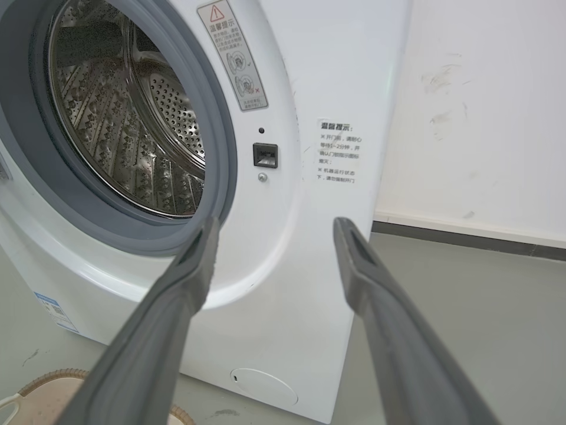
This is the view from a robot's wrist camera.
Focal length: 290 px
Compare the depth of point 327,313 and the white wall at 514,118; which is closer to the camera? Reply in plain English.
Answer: Looking at point 327,313 and the white wall at 514,118, the camera sits closer to point 327,313.
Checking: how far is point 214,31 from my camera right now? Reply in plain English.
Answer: The photo places point 214,31 at a depth of 21.6 centimetres.
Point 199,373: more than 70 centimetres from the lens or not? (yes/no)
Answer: no
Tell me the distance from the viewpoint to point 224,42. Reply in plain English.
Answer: The camera is separated from point 224,42 by 21.9 centimetres.
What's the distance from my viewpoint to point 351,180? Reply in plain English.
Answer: Along the camera's viewing axis, point 351,180 is 23.0 centimetres out.
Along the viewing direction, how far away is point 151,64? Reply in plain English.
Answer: From the lens, point 151,64 is about 65.9 centimetres away.
